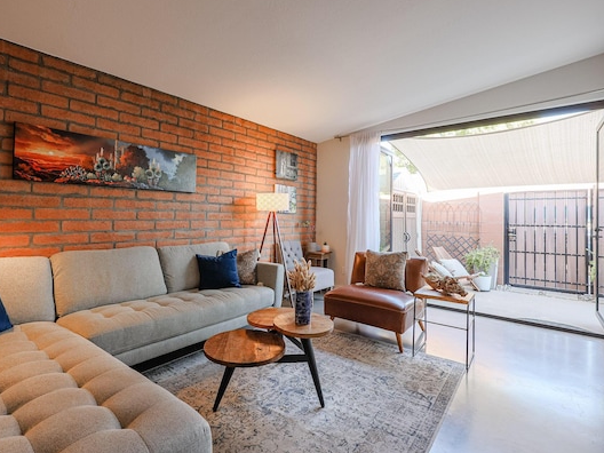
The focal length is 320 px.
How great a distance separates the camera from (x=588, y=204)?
5.37 metres

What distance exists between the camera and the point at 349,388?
2.20m

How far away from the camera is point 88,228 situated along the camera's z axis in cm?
259

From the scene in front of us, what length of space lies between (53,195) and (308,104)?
8.97ft

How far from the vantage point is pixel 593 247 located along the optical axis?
4.08m

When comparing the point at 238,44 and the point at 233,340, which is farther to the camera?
the point at 238,44

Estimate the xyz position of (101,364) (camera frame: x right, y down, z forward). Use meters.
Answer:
(-0.92, 0.63, 1.39)

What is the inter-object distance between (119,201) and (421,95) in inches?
136

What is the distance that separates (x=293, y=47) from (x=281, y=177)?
211 centimetres

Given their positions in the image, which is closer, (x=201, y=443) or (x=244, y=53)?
(x=201, y=443)

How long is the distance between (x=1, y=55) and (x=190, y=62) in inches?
51.8

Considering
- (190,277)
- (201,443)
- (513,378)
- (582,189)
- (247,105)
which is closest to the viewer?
(201,443)

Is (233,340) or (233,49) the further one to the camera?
(233,49)

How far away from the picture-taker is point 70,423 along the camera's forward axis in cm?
96

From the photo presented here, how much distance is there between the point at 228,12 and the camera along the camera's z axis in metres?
2.17

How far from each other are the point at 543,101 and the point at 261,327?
3.72m

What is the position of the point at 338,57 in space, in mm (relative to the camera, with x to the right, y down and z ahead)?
(307, -1498, 2861)

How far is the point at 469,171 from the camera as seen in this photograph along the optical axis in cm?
586

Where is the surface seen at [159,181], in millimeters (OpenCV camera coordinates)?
(-1429, -452, 3077)

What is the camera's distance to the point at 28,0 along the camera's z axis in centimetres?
180

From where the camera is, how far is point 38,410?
3.37ft

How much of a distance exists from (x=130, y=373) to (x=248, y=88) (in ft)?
9.20

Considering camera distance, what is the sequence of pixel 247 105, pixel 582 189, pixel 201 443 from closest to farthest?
pixel 201 443, pixel 247 105, pixel 582 189
